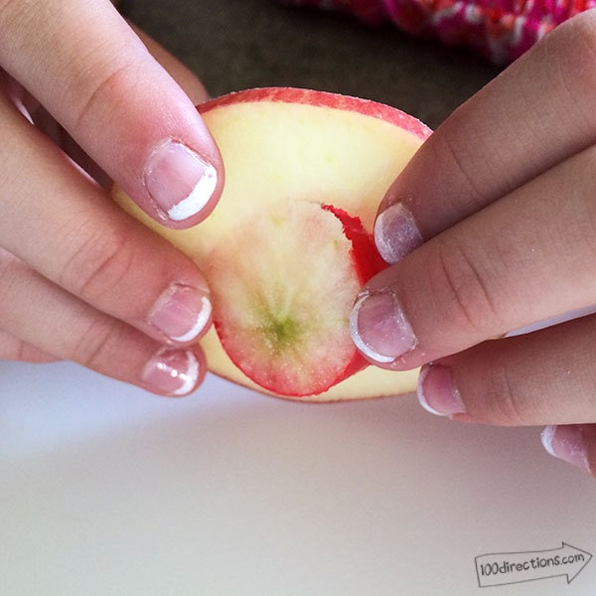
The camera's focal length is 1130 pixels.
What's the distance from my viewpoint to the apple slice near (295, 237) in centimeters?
19.7 centimeters from the camera.
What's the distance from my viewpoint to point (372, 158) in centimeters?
18.9 centimeters from the camera.
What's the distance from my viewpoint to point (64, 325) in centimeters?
22.3 centimeters from the camera.
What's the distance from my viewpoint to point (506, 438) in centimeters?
23.3 centimeters from the camera.
